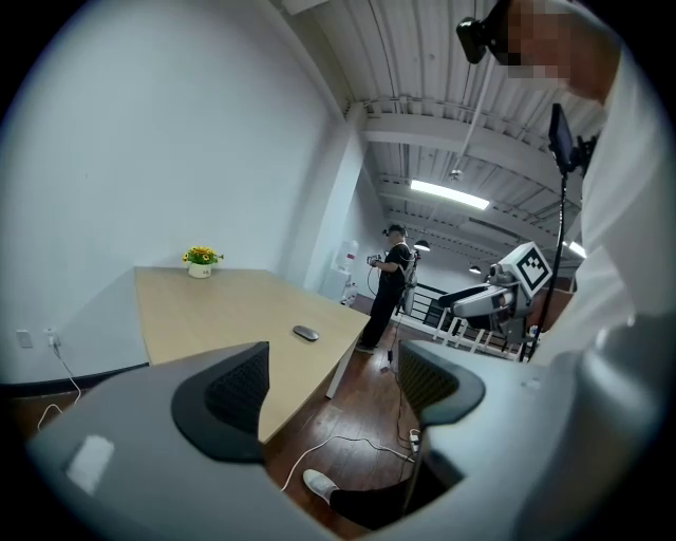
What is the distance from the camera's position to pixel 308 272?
163.1 cm

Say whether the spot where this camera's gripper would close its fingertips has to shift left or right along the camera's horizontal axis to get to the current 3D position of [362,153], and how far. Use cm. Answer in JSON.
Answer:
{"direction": "right", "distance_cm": 31.3}

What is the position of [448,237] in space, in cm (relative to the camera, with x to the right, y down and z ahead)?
(328.0, -93.8, 418.4)

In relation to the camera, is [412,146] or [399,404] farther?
[412,146]

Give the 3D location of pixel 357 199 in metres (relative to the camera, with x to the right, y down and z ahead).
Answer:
(0.351, -1.295, 2.821)

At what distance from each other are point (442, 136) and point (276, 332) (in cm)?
232.5

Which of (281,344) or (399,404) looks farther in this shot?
(399,404)

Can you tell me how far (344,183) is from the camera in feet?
5.554

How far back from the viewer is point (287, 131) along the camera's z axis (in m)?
1.033

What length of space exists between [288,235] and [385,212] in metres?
4.114

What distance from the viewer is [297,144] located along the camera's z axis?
1.178 metres

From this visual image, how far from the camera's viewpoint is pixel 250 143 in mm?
830

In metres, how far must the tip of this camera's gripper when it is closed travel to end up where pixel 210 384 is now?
0.088

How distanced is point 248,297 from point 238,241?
541mm

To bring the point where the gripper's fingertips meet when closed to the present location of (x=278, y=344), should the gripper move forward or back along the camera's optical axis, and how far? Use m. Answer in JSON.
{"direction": "forward", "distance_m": 0.362}

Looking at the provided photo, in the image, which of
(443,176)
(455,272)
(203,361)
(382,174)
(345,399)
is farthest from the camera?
(455,272)

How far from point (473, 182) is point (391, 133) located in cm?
188.0

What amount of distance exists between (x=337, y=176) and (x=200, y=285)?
1.531m

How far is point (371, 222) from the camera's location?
3872mm

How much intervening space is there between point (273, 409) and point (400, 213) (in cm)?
521.6

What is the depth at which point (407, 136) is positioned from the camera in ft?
4.883

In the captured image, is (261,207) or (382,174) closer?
(261,207)

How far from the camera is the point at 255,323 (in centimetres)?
54.1

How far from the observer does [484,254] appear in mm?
3908

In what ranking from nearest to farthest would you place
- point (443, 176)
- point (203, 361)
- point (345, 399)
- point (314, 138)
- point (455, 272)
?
point (203, 361) → point (345, 399) → point (314, 138) → point (443, 176) → point (455, 272)

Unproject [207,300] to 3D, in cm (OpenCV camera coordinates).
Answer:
(-55.1, 13.5, 55.4)

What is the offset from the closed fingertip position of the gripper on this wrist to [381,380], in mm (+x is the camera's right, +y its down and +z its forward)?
(421, 1067, 1257)
